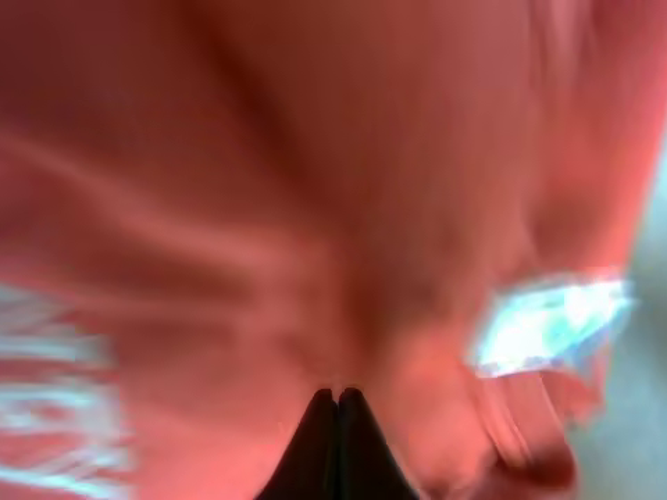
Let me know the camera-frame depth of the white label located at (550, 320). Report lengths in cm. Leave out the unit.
15.3

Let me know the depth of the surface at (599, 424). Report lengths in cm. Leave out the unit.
19.2

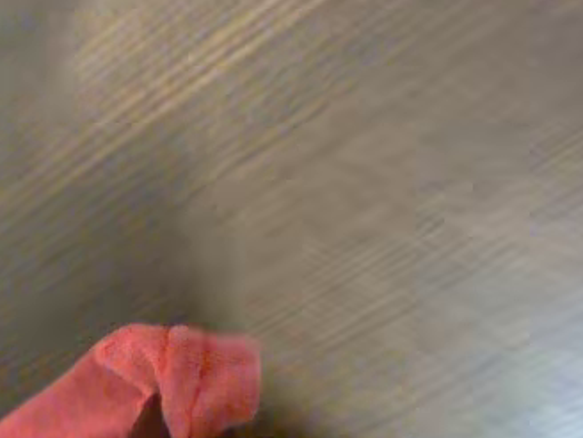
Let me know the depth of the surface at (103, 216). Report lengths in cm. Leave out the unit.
14.5

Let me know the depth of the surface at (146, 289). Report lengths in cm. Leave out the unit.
14.3

